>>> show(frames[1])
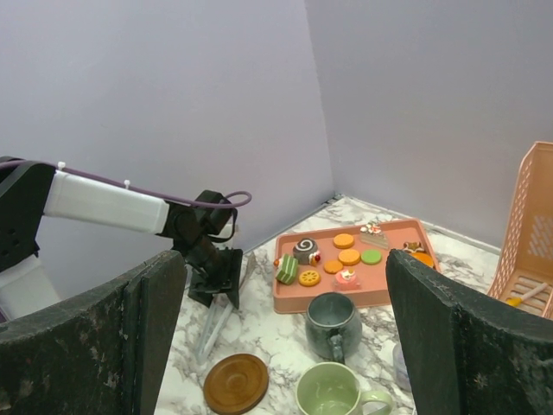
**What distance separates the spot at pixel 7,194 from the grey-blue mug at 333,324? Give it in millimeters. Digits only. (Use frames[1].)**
475

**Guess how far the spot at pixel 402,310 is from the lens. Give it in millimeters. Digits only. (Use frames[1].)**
124

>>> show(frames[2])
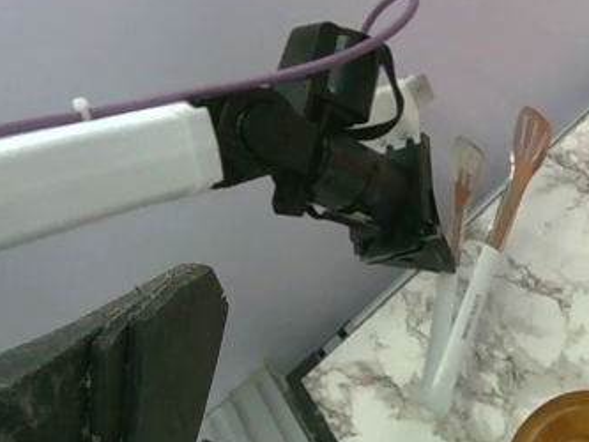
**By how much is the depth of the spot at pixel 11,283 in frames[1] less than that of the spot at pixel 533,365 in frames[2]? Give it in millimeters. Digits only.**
184

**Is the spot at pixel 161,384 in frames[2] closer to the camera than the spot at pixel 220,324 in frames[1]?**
Yes.

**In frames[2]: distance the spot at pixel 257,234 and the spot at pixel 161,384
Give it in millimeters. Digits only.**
656

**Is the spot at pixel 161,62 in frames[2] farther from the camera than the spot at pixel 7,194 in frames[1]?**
Yes.

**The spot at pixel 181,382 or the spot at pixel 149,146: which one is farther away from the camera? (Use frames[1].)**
spot at pixel 149,146

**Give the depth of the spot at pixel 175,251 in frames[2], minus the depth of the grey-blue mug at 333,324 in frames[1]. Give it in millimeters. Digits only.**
161

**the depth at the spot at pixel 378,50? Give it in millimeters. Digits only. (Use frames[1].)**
809

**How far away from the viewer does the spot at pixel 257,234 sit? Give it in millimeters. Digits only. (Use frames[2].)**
784

